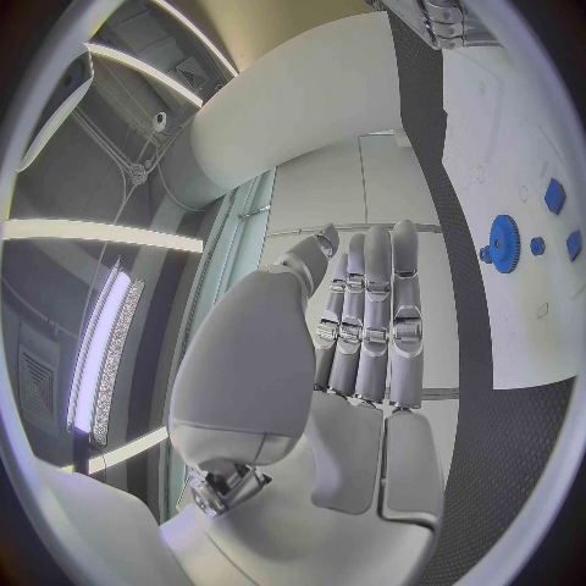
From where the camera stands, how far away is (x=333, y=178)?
135.2 centimetres

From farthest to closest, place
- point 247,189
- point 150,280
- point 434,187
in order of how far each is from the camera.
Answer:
point 247,189 → point 150,280 → point 434,187

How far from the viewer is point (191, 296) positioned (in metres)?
1.31

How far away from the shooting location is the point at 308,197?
139.9 cm

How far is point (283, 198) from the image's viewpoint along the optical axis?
4.952 ft

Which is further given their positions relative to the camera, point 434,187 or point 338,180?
point 338,180

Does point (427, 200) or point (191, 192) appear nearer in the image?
point (427, 200)

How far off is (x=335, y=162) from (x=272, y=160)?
2.136 ft

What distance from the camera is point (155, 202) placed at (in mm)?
1230

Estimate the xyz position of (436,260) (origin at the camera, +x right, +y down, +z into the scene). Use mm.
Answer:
(953, -184, 883)

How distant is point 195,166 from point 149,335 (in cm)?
127.8

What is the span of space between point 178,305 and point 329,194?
5.151ft

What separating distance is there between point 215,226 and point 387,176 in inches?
65.80

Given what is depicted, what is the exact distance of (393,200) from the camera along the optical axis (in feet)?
3.56

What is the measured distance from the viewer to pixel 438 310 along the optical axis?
0.82 m

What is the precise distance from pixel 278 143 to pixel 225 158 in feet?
1.50

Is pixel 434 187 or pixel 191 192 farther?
pixel 191 192

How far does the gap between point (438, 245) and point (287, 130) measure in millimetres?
1233

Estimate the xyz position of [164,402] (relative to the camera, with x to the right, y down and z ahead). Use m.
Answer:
(-1.139, 0.746, 1.050)

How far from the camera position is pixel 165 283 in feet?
4.26

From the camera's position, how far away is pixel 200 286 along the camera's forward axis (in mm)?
1443

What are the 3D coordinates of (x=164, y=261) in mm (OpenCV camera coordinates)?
(-1266, -250, 1287)

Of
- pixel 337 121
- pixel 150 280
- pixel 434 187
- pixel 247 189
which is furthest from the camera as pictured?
pixel 247 189
